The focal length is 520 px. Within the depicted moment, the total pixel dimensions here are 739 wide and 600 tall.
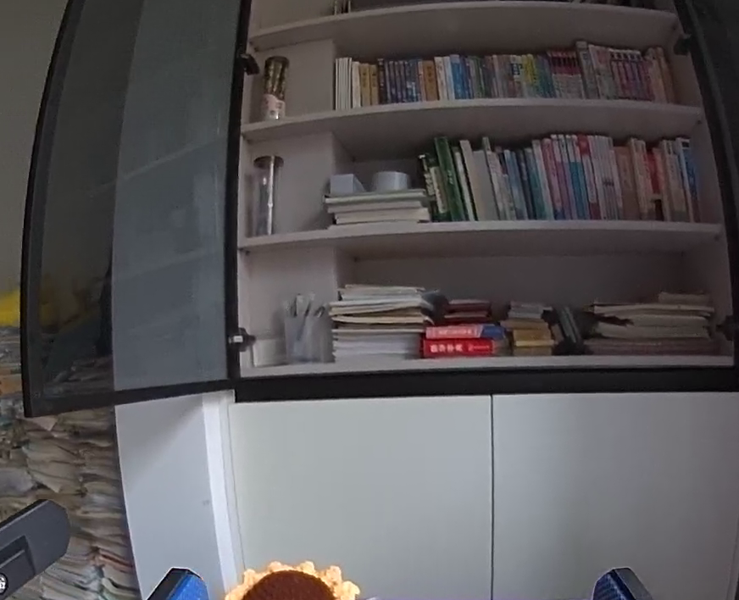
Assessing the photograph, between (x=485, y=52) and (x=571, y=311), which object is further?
(x=485, y=52)

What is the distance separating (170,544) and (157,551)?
0.045 meters

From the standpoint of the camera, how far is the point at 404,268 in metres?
1.294

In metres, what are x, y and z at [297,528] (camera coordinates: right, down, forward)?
(-0.147, 0.443, 0.952)

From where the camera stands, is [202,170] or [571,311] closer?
[202,170]

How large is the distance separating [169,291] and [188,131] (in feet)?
1.060

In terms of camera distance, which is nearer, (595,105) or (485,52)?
(595,105)

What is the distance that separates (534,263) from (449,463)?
22.40 inches

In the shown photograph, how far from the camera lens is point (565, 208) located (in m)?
1.064

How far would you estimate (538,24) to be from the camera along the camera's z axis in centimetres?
107.8

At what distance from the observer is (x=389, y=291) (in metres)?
1.058

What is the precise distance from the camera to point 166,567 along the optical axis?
36.93 inches

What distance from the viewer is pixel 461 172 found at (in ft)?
3.675

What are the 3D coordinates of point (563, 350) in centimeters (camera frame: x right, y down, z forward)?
(38.6, 9.0, 99.5)

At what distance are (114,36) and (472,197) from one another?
30.68 inches

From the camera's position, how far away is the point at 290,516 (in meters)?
0.957

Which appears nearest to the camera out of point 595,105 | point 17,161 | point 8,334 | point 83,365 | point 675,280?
point 83,365

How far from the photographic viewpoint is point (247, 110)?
3.717 ft

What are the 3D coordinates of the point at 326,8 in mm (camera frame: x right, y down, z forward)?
(-113, -737, 1156)

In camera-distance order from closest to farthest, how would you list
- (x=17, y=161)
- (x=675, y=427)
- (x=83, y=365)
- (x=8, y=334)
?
(x=83, y=365) → (x=675, y=427) → (x=8, y=334) → (x=17, y=161)

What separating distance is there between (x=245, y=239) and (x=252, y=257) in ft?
0.184

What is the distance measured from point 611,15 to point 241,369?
1149 millimetres

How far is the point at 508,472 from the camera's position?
882 millimetres
